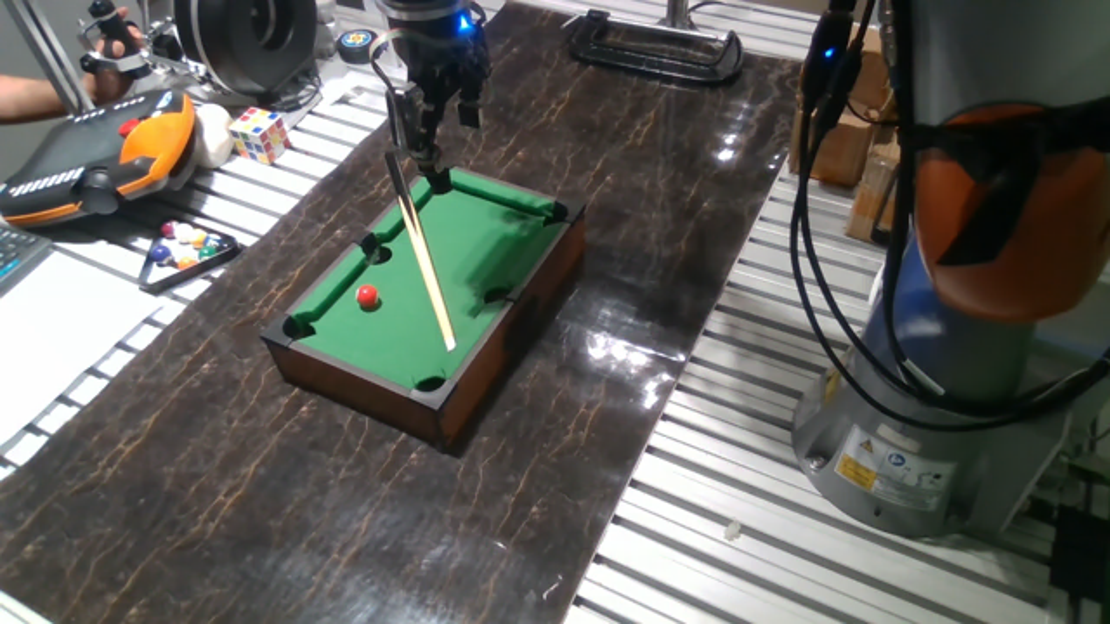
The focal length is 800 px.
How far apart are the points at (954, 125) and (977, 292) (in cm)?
10.5
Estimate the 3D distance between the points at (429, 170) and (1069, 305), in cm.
55.9
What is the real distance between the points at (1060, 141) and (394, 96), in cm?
52.1
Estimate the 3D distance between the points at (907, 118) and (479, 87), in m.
0.45
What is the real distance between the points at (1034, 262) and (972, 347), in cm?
8.2
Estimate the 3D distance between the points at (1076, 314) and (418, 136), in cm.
54.8
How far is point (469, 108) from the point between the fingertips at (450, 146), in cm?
4.7
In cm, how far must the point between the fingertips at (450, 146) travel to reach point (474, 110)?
4.8
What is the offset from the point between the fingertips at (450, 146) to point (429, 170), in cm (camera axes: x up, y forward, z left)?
-3.2, -3.6, 1.6
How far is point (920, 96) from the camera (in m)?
0.49
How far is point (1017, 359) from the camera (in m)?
0.53
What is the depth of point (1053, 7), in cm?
42.9
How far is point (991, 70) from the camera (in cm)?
45.4
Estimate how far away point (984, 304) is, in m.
0.50
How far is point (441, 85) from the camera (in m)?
0.76
